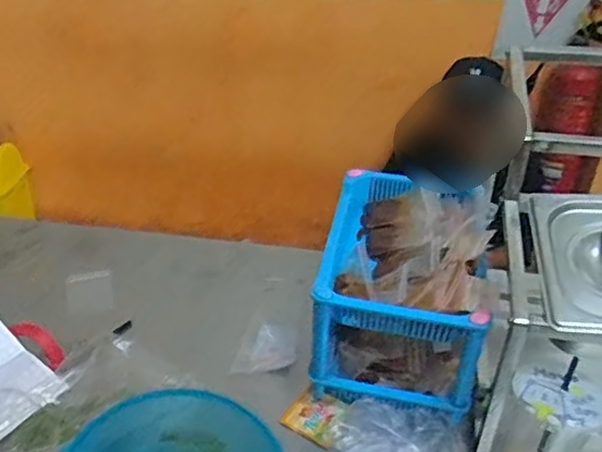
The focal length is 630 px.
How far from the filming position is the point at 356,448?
0.774 metres

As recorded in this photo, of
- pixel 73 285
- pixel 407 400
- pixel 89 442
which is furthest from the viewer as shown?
pixel 73 285

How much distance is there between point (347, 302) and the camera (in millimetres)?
761

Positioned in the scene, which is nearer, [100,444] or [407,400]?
[100,444]

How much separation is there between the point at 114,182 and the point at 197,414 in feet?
6.607

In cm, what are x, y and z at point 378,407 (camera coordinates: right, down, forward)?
(9.4, 22.7, 80.6)

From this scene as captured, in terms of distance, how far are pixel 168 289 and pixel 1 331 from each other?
0.344 meters

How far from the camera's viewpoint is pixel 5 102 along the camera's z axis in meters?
2.363

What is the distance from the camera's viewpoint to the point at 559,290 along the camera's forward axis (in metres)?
0.682

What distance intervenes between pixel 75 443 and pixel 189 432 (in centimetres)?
12.2

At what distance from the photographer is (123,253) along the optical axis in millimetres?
1142

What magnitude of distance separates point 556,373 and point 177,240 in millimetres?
668

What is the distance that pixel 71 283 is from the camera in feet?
3.726

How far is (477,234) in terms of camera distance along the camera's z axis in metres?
0.847

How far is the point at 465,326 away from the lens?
2.350 feet

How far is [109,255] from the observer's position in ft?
3.820

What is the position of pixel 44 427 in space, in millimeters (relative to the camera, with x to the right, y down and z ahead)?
(-317, 249, 748)

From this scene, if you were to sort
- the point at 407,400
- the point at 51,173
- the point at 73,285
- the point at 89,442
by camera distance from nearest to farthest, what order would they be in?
1. the point at 89,442
2. the point at 407,400
3. the point at 73,285
4. the point at 51,173

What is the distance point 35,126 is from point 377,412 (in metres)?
2.123

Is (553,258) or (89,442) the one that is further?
(553,258)

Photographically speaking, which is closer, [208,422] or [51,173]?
[208,422]

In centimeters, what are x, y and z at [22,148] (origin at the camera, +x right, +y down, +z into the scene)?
(-118.5, -32.9, 255.5)

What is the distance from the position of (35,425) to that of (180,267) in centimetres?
45.2
